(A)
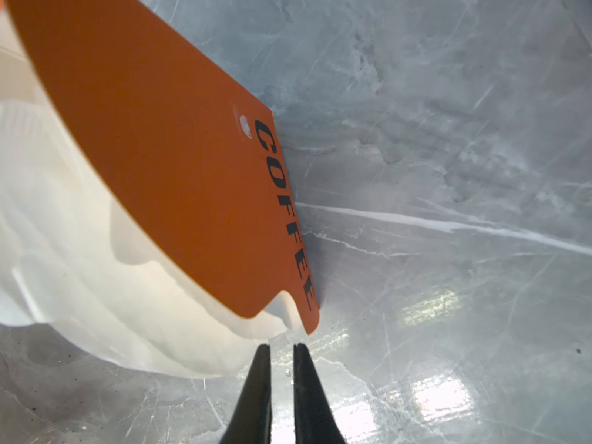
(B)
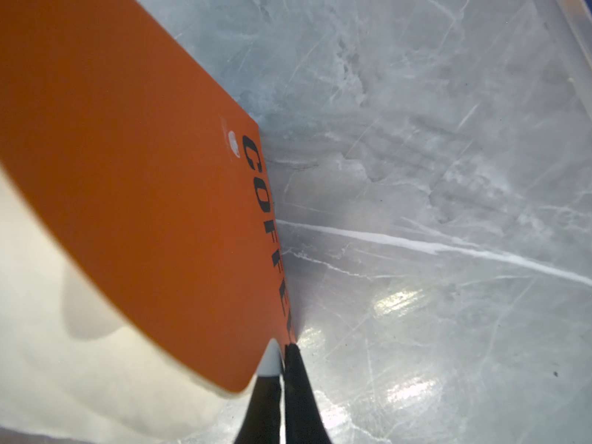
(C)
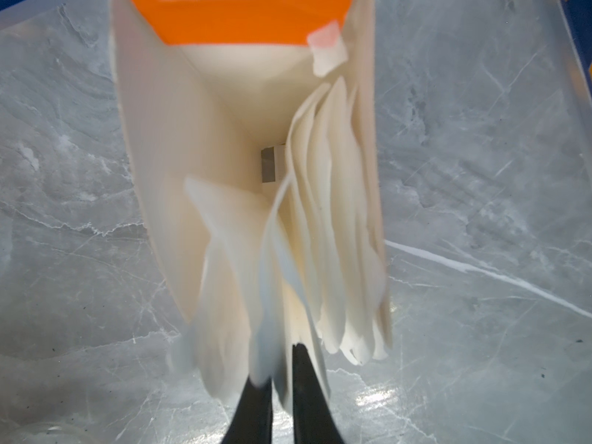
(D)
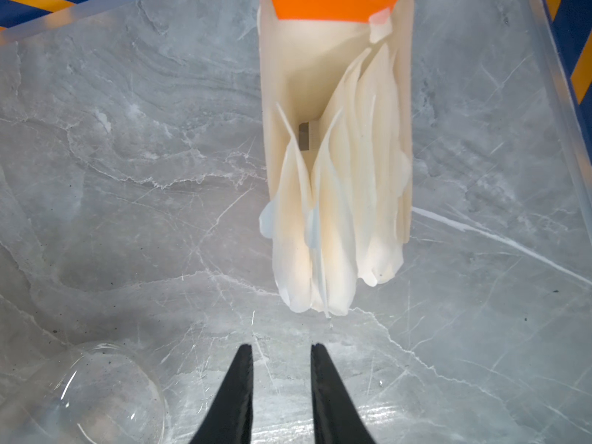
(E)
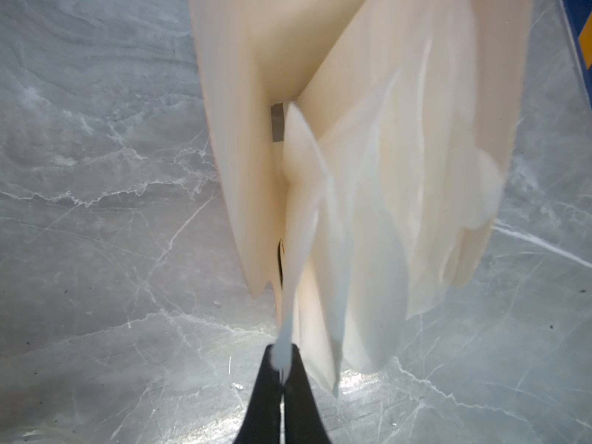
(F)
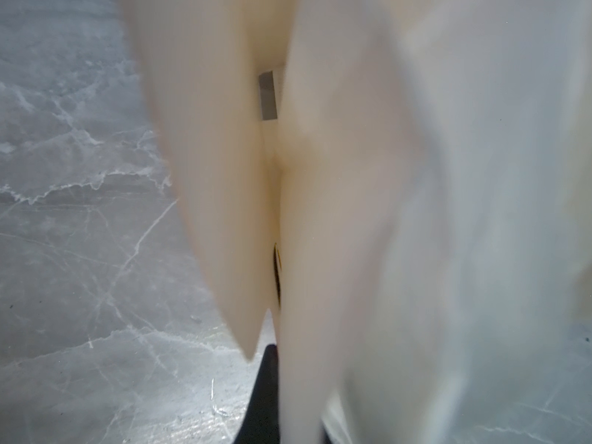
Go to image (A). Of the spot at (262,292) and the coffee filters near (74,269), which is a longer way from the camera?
the spot at (262,292)
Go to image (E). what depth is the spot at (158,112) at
15.8 centimetres
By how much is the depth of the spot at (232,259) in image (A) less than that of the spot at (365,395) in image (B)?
7.2 centimetres
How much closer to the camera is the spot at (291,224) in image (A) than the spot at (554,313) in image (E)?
4.0 centimetres
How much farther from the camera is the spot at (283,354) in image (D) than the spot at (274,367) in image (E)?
13.4 centimetres
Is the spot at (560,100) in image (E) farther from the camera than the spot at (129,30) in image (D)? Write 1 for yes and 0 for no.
0
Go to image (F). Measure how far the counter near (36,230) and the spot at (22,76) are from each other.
7.5 centimetres
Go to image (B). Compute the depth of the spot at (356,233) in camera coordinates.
14.3 centimetres
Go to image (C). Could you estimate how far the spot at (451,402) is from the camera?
17.6 centimetres
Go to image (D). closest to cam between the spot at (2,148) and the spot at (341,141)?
the spot at (341,141)
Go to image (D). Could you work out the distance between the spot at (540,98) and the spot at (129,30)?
36.7 centimetres
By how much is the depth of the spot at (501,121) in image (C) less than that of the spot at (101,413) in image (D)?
5.0 centimetres
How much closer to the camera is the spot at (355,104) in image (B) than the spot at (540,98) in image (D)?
7.1 centimetres
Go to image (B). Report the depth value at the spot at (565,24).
12.6 centimetres
